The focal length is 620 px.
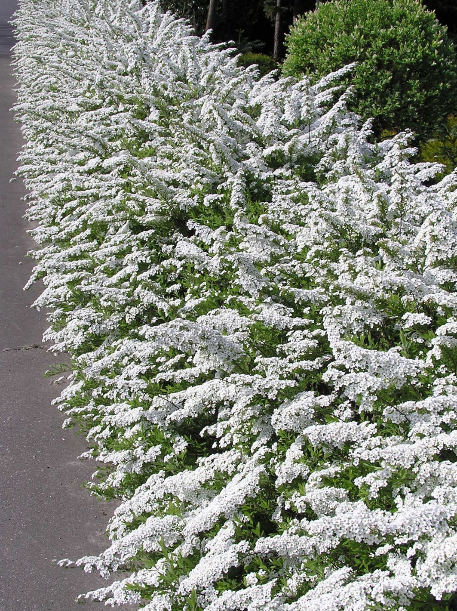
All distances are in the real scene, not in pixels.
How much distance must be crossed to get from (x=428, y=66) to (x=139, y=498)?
546 centimetres

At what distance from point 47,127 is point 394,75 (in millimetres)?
4290

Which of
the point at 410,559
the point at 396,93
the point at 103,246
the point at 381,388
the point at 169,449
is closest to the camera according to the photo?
the point at 410,559

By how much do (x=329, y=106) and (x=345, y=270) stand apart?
159 inches

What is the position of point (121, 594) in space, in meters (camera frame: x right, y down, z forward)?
(-0.46, 1.24, 2.71)

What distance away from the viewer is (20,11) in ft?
58.7

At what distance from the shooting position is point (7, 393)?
4727 mm

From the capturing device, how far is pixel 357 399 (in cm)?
295

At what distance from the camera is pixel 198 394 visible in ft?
10.7

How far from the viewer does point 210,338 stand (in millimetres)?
3159

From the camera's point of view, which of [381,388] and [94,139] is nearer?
[381,388]

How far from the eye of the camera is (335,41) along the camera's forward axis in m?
6.97

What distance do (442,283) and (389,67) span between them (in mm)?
3980

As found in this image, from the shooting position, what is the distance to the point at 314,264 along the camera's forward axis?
399 cm

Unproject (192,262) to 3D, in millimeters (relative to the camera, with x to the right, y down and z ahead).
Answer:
(-268, -318, 4621)

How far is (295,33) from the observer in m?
7.73

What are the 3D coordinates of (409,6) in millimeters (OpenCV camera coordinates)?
(2006, -3323, 6905)

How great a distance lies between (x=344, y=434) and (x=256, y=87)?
17.2 feet

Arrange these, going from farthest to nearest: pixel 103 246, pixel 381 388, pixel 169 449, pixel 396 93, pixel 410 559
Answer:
pixel 396 93 > pixel 103 246 > pixel 169 449 > pixel 381 388 > pixel 410 559

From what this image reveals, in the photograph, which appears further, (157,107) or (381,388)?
(157,107)

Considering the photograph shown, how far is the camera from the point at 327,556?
2.43m

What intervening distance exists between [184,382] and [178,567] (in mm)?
1280
